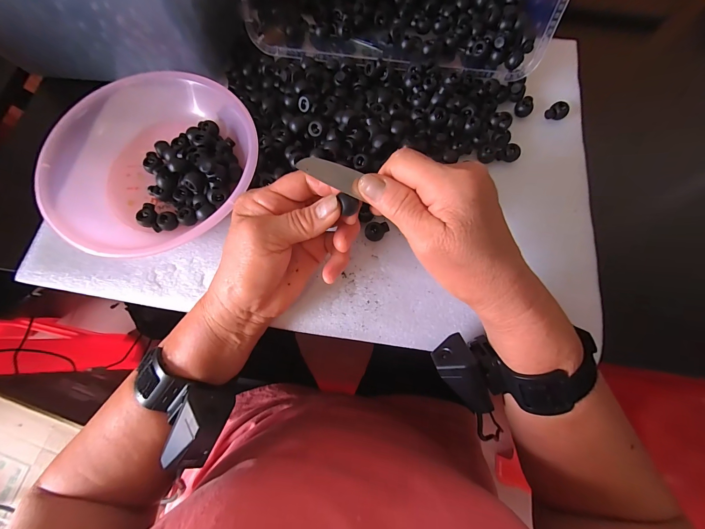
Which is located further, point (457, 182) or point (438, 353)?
point (438, 353)

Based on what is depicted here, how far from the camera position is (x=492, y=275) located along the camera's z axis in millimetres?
182

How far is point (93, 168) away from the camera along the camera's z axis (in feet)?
1.06

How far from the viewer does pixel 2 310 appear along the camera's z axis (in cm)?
61.3

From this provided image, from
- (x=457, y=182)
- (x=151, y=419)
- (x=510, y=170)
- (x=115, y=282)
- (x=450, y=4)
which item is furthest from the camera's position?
(x=450, y=4)

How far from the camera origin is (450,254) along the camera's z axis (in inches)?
7.02

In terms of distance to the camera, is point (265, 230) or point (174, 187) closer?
point (265, 230)

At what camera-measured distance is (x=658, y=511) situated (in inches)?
8.73

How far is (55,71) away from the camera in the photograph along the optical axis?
35.4 centimetres

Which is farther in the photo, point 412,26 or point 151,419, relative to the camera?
point 412,26

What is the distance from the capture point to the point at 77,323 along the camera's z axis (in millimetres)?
1041

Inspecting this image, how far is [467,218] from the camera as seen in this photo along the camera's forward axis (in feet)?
0.57

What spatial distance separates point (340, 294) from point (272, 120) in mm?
188

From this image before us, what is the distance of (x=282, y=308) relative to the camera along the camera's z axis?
245 mm

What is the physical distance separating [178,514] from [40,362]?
762mm

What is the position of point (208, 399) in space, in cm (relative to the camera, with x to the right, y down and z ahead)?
(-10.3, 9.6, 21.9)

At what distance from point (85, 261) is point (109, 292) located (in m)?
0.04

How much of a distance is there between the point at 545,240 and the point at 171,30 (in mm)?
400

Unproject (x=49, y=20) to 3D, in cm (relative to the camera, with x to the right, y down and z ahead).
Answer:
(-27.7, -22.3, 28.1)

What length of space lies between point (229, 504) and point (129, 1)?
39.3 centimetres

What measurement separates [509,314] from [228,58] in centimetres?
38.5

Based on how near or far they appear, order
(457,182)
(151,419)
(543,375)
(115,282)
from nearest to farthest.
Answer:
(457,182) < (543,375) < (151,419) < (115,282)

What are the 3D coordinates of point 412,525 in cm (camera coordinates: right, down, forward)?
(3.7, 16.0, 18.8)
